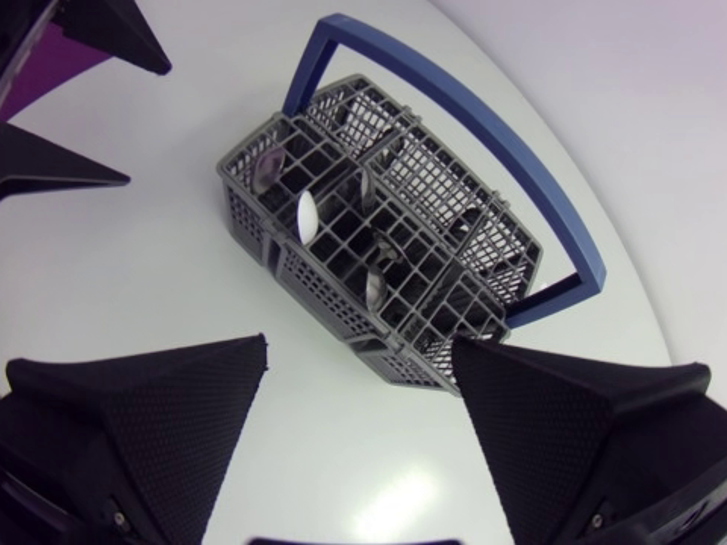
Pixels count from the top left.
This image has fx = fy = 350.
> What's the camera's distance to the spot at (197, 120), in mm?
Its depth is about 322 millimetres.
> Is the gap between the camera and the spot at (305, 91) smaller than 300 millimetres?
yes
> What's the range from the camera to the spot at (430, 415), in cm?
It's 32.0 centimetres away.
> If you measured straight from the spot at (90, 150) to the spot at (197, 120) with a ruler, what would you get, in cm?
I get 13.3 centimetres.
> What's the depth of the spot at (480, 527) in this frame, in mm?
That's 300 millimetres.
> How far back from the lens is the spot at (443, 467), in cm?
Estimated at 30.9 centimetres.
